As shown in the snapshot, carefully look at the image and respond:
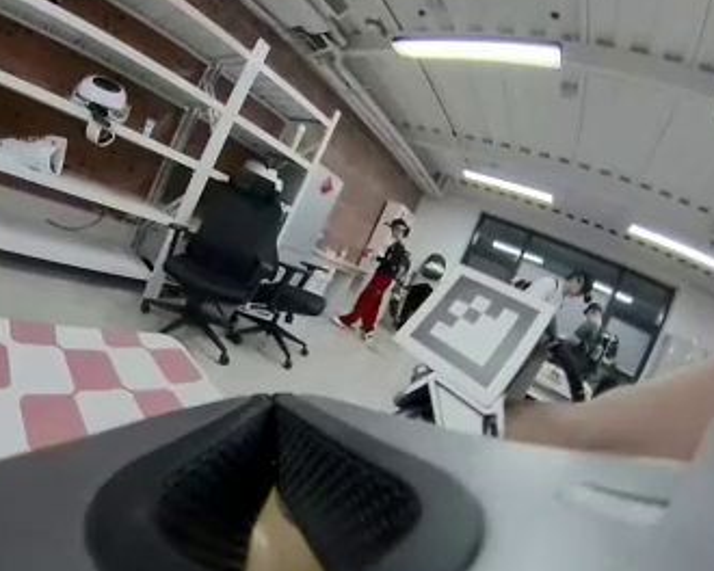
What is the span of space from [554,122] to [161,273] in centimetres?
376.4

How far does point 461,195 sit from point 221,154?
15.407ft

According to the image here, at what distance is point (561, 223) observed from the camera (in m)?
5.40

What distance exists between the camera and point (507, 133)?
3.56 m

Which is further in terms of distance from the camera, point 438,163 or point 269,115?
point 438,163

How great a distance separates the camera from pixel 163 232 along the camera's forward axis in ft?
7.39

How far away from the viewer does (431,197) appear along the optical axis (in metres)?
6.12

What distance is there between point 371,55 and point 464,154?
2024 millimetres

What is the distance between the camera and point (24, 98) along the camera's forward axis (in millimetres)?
1138

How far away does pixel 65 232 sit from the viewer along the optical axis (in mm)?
1633

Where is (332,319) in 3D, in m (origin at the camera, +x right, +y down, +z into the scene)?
(-0.296, 0.416, 4.061)

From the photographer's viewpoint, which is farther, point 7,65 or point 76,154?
point 76,154

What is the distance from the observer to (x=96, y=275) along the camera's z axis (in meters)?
1.74

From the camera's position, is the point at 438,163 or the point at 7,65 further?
the point at 438,163

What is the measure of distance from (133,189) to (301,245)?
163.9 cm

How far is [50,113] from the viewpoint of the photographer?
131.6 cm

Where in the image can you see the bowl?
[284, 561]

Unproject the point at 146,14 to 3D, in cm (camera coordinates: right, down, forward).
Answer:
(-130.3, -182.6, 140.5)
